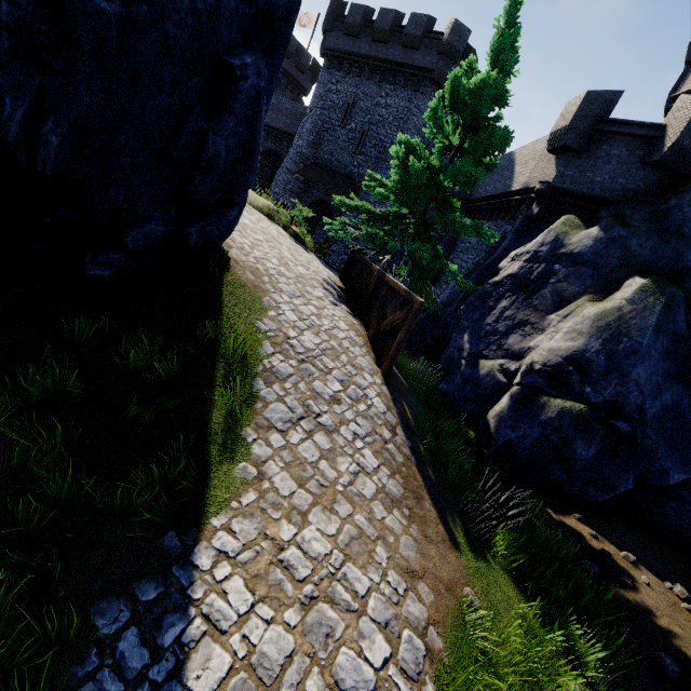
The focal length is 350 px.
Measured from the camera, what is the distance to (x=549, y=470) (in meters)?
8.92

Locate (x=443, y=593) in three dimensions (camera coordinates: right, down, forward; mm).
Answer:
(1266, 3211, 4477)

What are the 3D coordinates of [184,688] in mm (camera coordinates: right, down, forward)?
(-1339, 2843, 2865)

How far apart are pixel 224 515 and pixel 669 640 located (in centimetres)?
759

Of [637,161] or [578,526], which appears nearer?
[578,526]

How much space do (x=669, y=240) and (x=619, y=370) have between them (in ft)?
16.9

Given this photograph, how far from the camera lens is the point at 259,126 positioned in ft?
17.3

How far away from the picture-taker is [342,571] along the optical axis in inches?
159

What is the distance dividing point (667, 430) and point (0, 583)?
40.7 feet

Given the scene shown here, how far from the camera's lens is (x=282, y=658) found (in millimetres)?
3236

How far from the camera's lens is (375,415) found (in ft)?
22.1

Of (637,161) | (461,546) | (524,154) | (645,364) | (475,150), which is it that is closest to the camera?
(461,546)

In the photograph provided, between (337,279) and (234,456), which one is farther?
(337,279)

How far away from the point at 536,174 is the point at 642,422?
459 inches

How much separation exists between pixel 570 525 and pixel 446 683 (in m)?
5.81

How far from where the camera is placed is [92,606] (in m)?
3.11

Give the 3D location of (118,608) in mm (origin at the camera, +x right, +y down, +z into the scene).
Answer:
(-2075, 2400, 3154)

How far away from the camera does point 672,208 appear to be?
10984 millimetres

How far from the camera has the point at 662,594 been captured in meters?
6.64

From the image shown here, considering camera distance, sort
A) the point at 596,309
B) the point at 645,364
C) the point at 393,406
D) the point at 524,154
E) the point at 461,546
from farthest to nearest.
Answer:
the point at 524,154, the point at 596,309, the point at 645,364, the point at 393,406, the point at 461,546

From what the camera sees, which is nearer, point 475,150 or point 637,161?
point 475,150

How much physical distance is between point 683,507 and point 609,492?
2.32m

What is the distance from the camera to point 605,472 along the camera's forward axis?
8.59 metres
